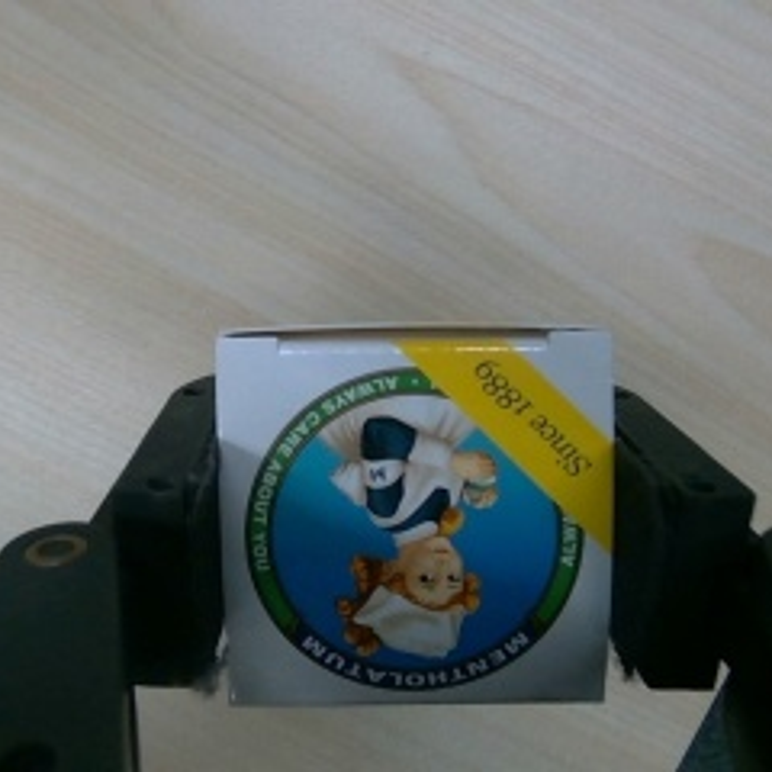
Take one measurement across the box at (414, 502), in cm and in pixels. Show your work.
True span ~ 4.3 cm
Opposite edges: (414, 329), (414, 699)
Span in the image = 699 - 329 = 370 px
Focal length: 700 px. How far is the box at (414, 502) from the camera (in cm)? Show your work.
Depth = focal length * true span / span in the image = 700 * 4.3 / 370 = 8.1 cm
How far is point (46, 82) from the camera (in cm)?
16.6
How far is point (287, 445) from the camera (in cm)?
8.1
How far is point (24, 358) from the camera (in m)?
0.168
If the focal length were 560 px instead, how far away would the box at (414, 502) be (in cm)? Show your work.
Depth = focal length * true span / span in the image = 560 * 4.3 / 370 = 6.5 cm
